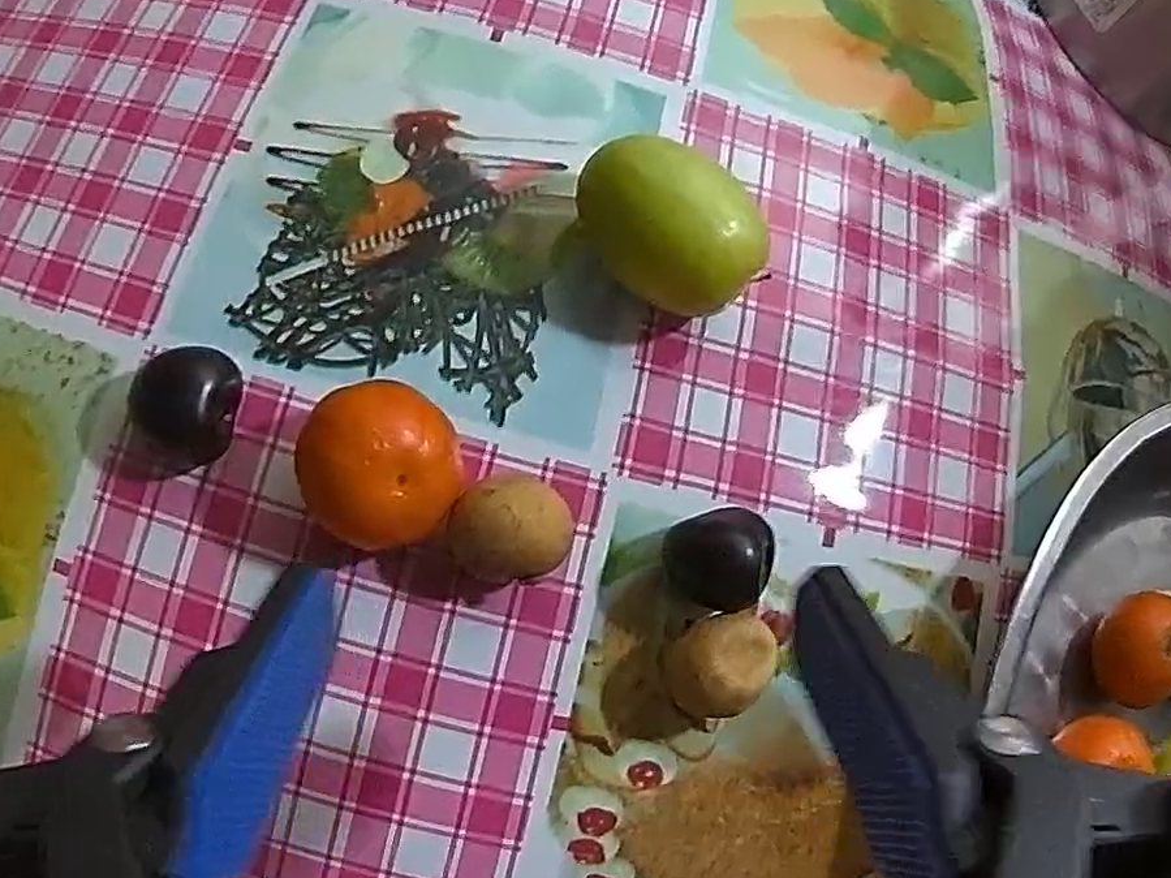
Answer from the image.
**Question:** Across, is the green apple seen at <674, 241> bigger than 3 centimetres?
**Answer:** yes

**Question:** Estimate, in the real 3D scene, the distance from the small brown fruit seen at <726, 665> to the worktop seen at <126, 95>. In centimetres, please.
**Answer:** 22.3 centimetres

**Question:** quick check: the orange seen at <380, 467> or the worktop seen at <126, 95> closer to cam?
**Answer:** the orange

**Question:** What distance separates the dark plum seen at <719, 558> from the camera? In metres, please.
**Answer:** 0.169 metres

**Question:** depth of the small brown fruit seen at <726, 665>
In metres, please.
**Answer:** 0.160 metres

